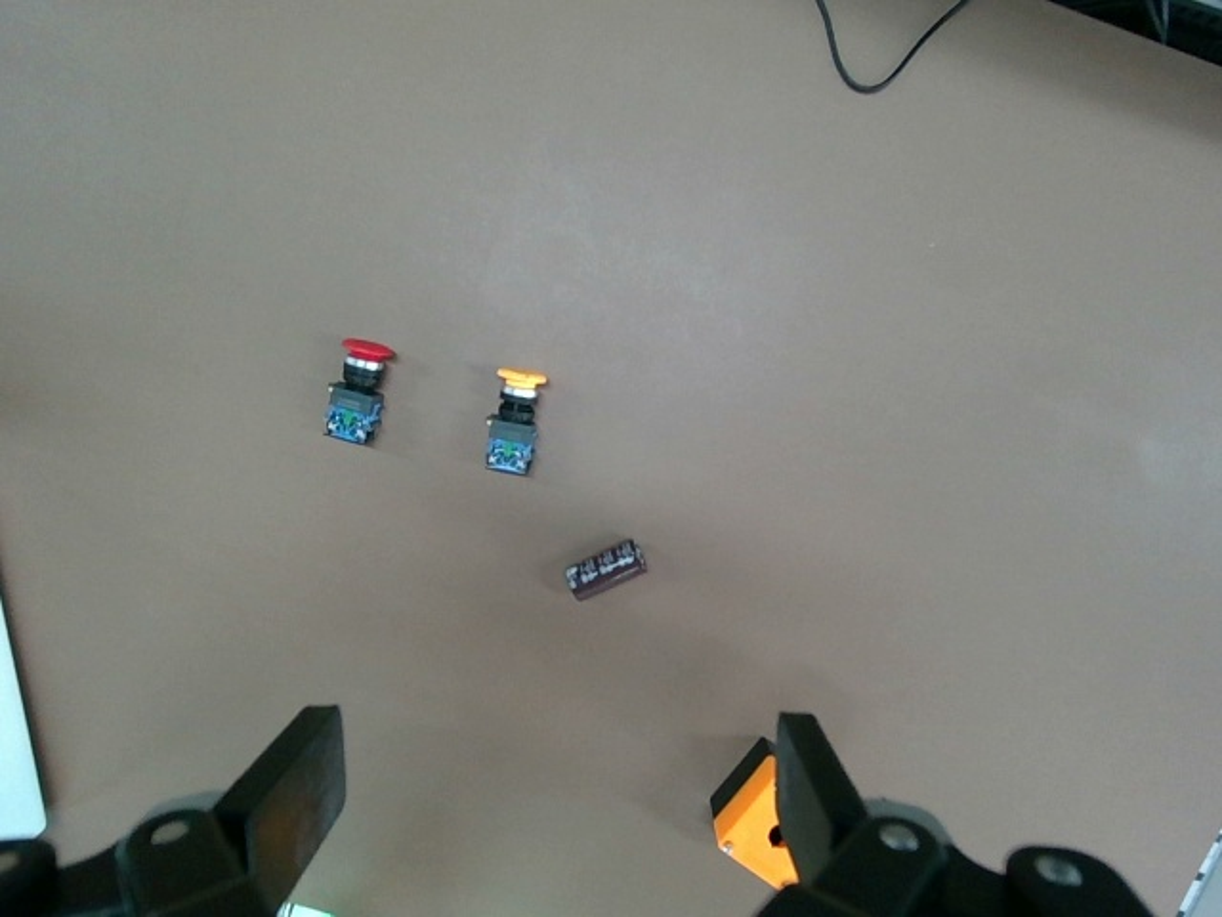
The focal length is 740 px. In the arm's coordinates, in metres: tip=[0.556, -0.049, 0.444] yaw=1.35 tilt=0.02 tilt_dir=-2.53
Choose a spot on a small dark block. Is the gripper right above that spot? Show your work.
Small dark block: pixel (617, 564)
Going straight down, the gripper lands at: (605, 478)
Offset right in the picture ≈ 0.008 m
Offset up in the picture ≈ -0.067 m
Picture right, in the arm's axes = (cos(yaw), sin(yaw)) = (cos(1.35), sin(1.35)) = (0.219, 0.976)
Picture up, in the arm's axes = (-sin(yaw), cos(yaw)) = (-0.976, 0.219)
Move = offset right × picture right + offset up × picture up = 0.008 × (0.219, 0.976) + (-0.067) × (-0.976, 0.219) = (0.067, -0.007) m
Goal = tip + move = (0.556, -0.049) + (0.067, -0.007) = (0.623, -0.056) m
Distance to move = √(0.067² + (-0.007)²) = 0.067 m
Lined up (within 0.02 m)? 0.067 ≥ 0.02, so no
